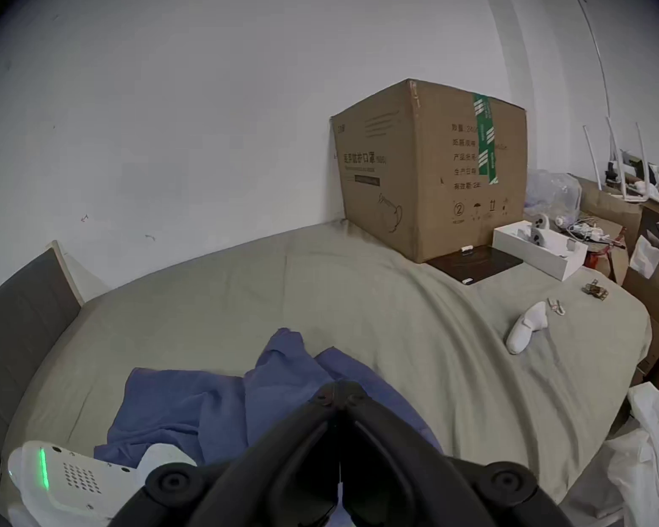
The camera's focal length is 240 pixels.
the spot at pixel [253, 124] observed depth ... 89.3cm
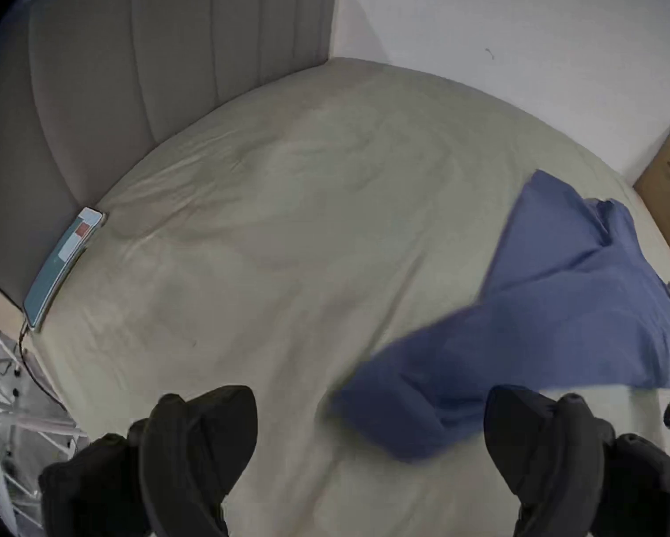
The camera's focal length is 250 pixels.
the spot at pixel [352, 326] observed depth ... 17.0cm
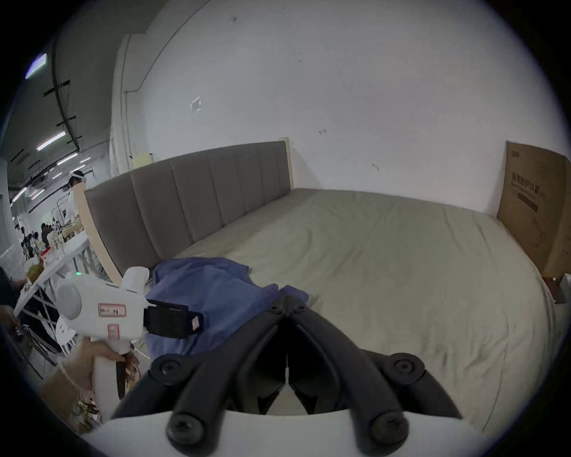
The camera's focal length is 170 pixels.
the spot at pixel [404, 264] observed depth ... 37.2cm
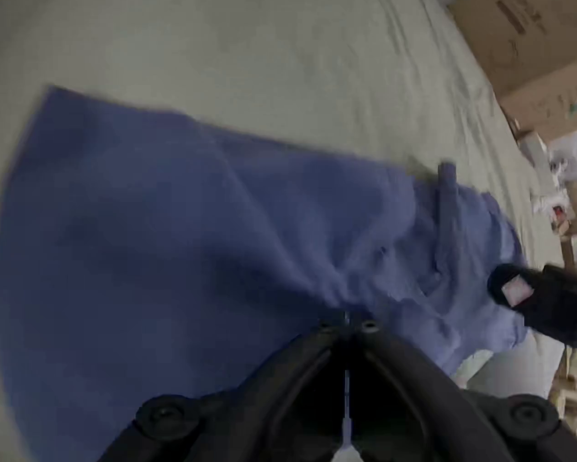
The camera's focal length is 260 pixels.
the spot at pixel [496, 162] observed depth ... 33.0cm
